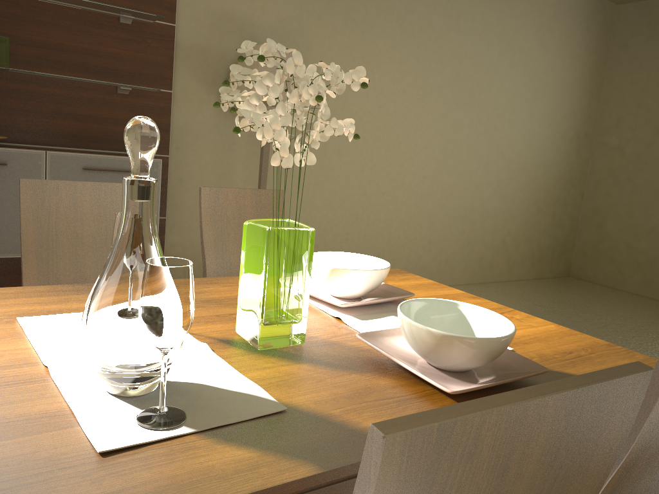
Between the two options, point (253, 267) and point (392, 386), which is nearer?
point (392, 386)

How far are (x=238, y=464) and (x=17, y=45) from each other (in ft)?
10.4

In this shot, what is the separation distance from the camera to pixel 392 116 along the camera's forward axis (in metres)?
4.71

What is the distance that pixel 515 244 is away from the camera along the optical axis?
5941 millimetres

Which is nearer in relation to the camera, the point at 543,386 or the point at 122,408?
the point at 543,386

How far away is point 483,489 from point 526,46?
566 cm

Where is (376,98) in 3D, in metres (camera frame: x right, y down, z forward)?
(0.38, -1.19, 4.58)

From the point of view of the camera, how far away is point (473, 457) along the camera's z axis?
454 mm

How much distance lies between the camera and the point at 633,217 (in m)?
6.00

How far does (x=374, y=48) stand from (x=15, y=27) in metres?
2.51

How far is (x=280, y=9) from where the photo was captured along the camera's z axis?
3.97m

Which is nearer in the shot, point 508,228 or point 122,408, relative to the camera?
point 122,408

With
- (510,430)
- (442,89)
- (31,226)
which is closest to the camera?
(510,430)

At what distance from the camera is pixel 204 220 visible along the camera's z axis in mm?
2074

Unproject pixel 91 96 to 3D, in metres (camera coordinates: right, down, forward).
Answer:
(-1.41, -0.89, 3.37)

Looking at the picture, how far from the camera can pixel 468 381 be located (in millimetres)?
1070

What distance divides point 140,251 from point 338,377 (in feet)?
1.40

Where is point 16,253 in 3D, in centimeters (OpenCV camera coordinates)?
(-165, 3, 301)

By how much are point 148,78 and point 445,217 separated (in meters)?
2.90

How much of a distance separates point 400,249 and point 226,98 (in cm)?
406

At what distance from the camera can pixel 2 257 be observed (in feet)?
9.75

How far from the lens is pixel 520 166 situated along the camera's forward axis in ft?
18.8

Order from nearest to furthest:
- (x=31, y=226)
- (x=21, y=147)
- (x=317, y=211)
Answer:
(x=31, y=226) → (x=21, y=147) → (x=317, y=211)
